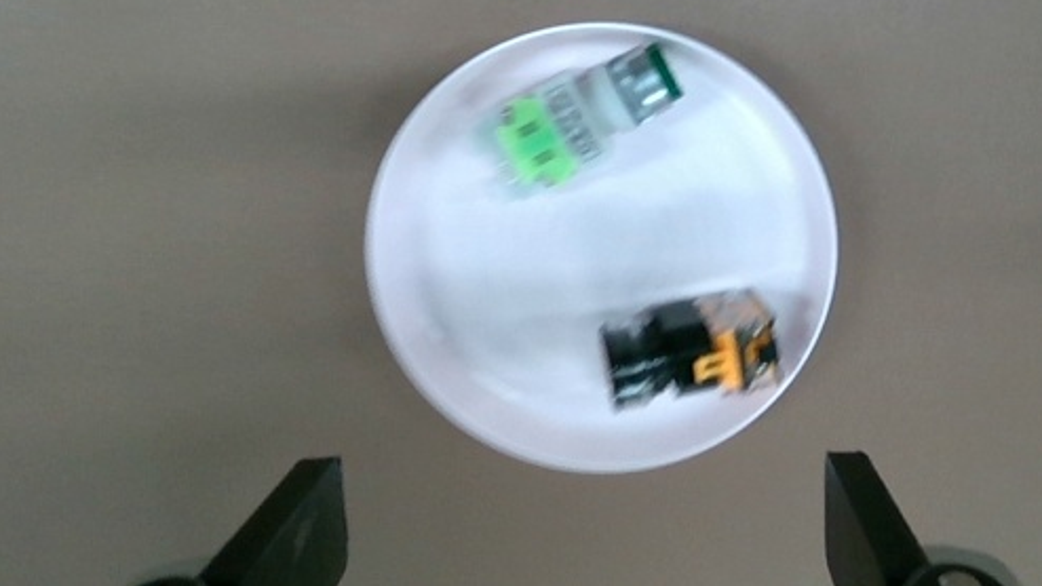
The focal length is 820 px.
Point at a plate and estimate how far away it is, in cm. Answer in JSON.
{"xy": [467, 298], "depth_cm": 34.6}
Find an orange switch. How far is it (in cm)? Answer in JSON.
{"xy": [690, 350], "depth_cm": 31.1}
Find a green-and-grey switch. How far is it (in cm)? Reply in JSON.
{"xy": [572, 114], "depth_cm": 30.0}
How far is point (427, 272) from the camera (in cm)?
34.2
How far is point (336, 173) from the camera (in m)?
0.338
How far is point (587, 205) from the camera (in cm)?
33.8
